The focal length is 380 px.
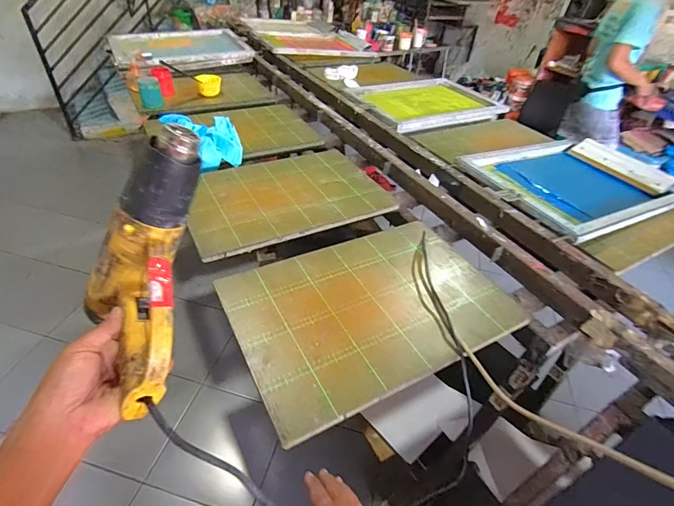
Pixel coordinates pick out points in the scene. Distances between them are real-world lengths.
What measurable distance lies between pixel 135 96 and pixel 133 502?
5.055ft

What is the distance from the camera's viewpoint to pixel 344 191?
3.831ft

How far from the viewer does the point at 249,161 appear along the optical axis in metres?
1.299

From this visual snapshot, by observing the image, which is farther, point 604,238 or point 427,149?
point 427,149

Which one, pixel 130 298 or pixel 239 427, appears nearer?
pixel 130 298

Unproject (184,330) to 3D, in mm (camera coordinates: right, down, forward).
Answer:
(-674, 340, 1656)

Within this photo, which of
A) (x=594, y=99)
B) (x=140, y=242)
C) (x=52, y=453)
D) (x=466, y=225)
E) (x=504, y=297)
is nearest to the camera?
(x=52, y=453)

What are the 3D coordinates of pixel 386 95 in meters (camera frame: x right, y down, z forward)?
(0.232, -0.746, 1.777)

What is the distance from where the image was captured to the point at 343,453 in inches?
54.50

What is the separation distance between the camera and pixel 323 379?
678 mm

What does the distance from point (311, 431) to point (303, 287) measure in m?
0.316

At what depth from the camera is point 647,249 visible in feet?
3.343

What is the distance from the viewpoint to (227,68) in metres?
1.930

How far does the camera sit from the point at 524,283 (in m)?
0.926

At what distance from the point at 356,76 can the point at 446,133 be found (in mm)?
781

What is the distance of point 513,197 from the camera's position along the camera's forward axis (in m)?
1.099

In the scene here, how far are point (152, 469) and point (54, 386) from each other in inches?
51.15

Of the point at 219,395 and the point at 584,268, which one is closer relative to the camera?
the point at 584,268

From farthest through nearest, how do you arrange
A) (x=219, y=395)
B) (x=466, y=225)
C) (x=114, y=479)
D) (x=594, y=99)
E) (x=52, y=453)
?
(x=594, y=99), (x=219, y=395), (x=114, y=479), (x=466, y=225), (x=52, y=453)

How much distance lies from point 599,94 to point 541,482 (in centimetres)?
228.8

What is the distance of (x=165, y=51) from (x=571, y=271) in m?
1.978

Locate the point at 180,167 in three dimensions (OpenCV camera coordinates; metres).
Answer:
(-0.150, -0.082, 0.361)

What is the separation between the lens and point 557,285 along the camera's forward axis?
0.837 m
